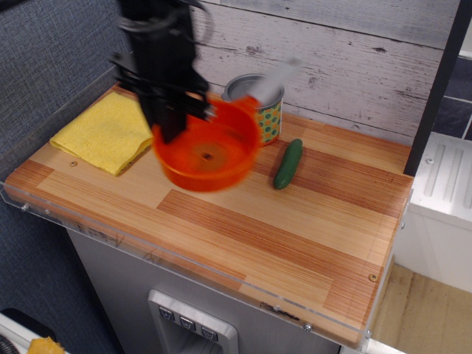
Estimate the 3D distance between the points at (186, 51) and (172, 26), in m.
0.03
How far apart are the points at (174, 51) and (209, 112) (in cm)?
5.4
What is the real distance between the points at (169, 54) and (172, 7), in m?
0.04
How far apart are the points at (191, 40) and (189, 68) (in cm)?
2.2
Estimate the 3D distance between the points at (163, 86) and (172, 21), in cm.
6.2
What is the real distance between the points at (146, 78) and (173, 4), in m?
0.06
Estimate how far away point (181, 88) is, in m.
0.34
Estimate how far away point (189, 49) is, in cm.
36.0
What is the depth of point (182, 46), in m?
0.35
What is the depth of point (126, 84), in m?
0.39
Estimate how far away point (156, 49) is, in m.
0.33
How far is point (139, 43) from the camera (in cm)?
33.3
